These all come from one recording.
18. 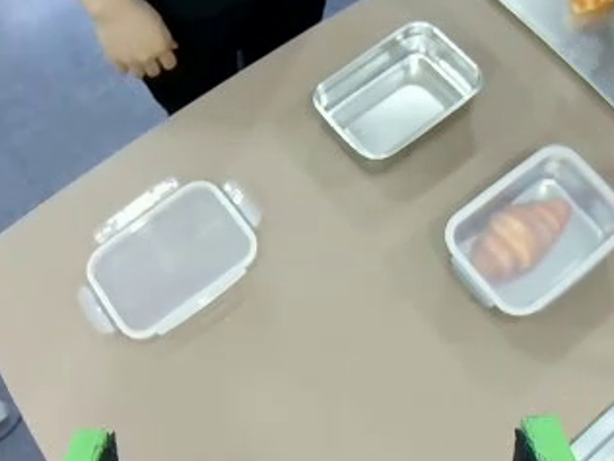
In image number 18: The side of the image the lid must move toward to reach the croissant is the right.
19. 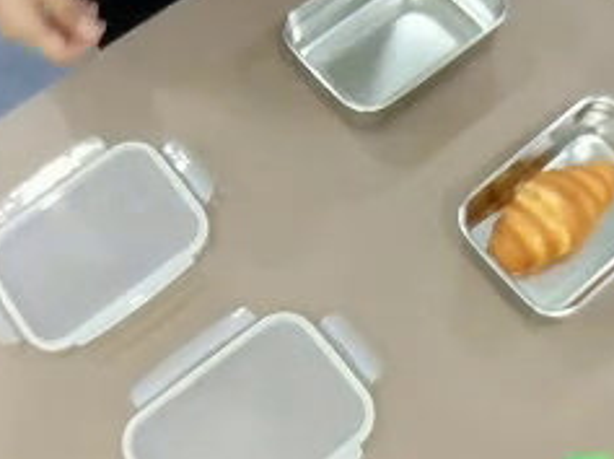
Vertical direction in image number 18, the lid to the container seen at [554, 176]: up.
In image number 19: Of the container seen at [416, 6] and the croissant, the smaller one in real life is the croissant.
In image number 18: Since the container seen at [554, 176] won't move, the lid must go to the right in the image to meet it.
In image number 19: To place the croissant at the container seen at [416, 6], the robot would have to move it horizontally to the left in the image.
